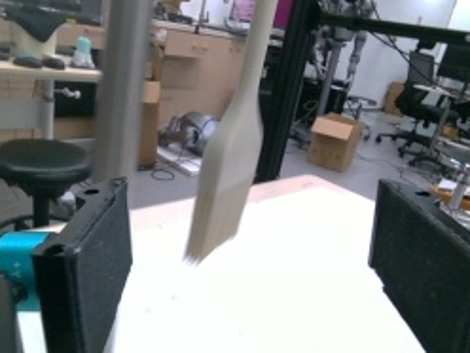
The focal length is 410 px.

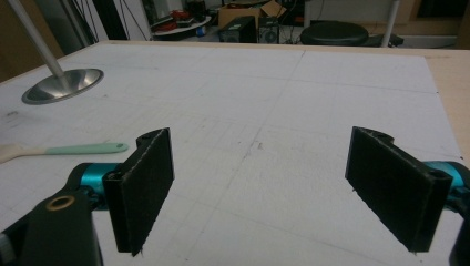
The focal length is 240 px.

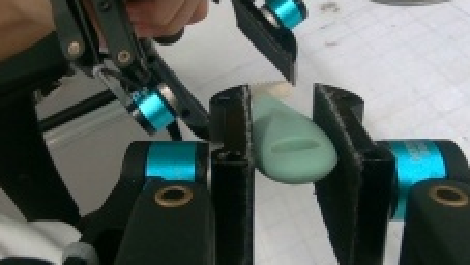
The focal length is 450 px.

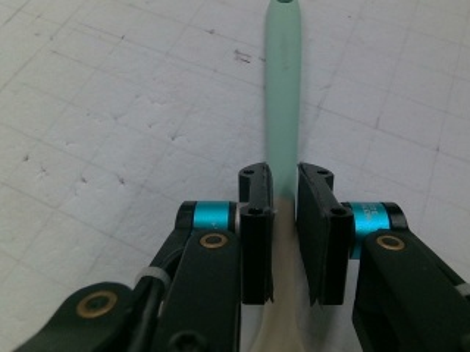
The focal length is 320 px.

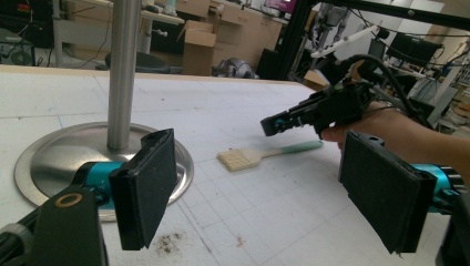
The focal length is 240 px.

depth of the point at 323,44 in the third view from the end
Approx. 1.3 ft.
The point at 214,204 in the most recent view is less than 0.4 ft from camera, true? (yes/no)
No.
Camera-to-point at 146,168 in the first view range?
Approx. 8.3 ft.
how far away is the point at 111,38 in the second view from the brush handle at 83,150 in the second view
Approx. 4.7 ft.
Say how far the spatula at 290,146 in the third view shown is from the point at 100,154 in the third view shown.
Approx. 4.5 ft.
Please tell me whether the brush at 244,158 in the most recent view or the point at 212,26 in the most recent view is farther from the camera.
The point at 212,26 in the most recent view.
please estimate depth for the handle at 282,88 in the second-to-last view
Approx. 0.4 ft.
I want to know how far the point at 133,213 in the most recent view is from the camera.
Approx. 0.2 ft.
